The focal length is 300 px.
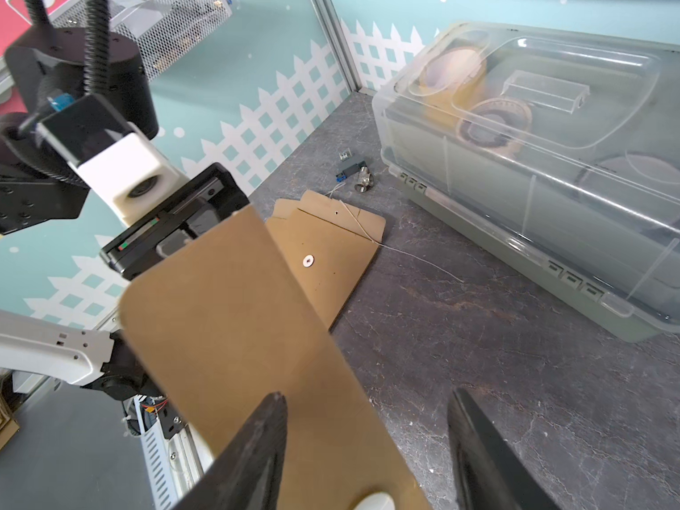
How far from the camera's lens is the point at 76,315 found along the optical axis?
0.759 meters

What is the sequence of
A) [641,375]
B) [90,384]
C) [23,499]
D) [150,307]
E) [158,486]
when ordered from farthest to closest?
[23,499] → [158,486] → [90,384] → [641,375] → [150,307]

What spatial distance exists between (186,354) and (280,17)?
81.3 cm

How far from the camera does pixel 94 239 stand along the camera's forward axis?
705mm

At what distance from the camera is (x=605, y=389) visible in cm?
33.3

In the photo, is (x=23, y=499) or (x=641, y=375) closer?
(x=641, y=375)

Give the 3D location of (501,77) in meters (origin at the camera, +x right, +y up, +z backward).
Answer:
(0.194, 0.199, -0.340)

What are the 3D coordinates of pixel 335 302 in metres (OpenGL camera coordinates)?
(-0.006, -0.078, -0.536)

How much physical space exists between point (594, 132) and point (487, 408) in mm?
318

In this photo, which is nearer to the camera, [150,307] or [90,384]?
[150,307]

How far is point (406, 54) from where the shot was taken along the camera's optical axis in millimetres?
649

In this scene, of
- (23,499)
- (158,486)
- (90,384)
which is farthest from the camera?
(23,499)

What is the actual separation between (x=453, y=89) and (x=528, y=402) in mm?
377

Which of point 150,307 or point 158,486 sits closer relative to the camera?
point 150,307

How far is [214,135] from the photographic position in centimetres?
74.0

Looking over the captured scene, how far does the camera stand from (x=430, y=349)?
438 mm

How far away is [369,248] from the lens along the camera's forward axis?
556 mm

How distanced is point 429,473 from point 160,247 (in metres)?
0.383

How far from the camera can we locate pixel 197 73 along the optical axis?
660 millimetres

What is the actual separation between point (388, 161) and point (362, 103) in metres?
0.394

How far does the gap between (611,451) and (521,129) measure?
342 millimetres

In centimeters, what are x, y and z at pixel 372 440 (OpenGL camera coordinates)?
(1.4, -7.0, -12.3)

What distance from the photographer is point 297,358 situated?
11.4 centimetres
